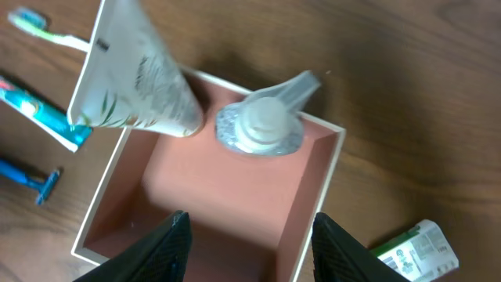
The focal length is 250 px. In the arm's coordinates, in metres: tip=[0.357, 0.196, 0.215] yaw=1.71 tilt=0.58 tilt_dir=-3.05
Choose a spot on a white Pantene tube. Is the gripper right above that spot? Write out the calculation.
White Pantene tube: pixel (133, 93)
Where the gripper would land: (242, 195)
Gap right in the image: about -0.067 m
Gap up in the image: about 0.069 m
Image right, in the arm's axes = (cos(yaw), sin(yaw)) = (cos(1.71), sin(1.71)) = (-0.139, 0.990)
Image up, in the arm's axes = (-sin(yaw), cos(yaw)) = (-0.990, -0.139)
Move = gap right * image right + gap up * image up = -0.067 * (-0.139, 0.990) + 0.069 * (-0.990, -0.139) = (-0.059, -0.076) m
Target = tip + move = (0.357, 0.196) + (-0.059, -0.076) = (0.298, 0.120) m
Distance to move = sqrt((-0.059)^2 + (-0.076)^2) = 0.096 m
Lined up (within 0.02 m)? 0.096 >= 0.02, so no
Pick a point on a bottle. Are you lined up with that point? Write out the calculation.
Bottle: pixel (254, 121)
Where the gripper would land: (242, 195)
Gap right in the image: about 0.006 m
Gap up in the image: about 0.055 m
Image right, in the arm's axes = (cos(yaw), sin(yaw)) = (cos(1.71), sin(1.71)) = (-0.139, 0.990)
Image up, in the arm's axes = (-sin(yaw), cos(yaw)) = (-0.990, -0.139)
Move = gap right * image right + gap up * image up = 0.006 * (-0.139, 0.990) + 0.055 * (-0.990, -0.139) = (-0.055, -0.002) m
Target = tip + move = (0.357, 0.196) + (-0.055, -0.002) = (0.302, 0.194) m
Distance to move = sqrt((-0.055)^2 + (-0.002)^2) = 0.055 m
Lined up (within 0.02 m)? 0.055 >= 0.02, so no
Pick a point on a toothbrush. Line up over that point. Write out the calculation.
Toothbrush: pixel (27, 19)
Where the gripper would land: (242, 195)
Gap right in the image: about -0.275 m
Gap up in the image: about 0.214 m
Image right, in the arm's axes = (cos(yaw), sin(yaw)) = (cos(1.71), sin(1.71)) = (-0.139, 0.990)
Image up, in the arm's axes = (-sin(yaw), cos(yaw)) = (-0.990, -0.139)
Move = gap right * image right + gap up * image up = -0.275 * (-0.139, 0.990) + 0.214 * (-0.990, -0.139) = (-0.174, -0.302) m
Target = tip + move = (0.357, 0.196) + (-0.174, -0.302) = (0.183, -0.106) m
Distance to move = sqrt((-0.174)^2 + (-0.302)^2) = 0.349 m
Lined up already (within 0.02 m)? 0.349 >= 0.02, so no
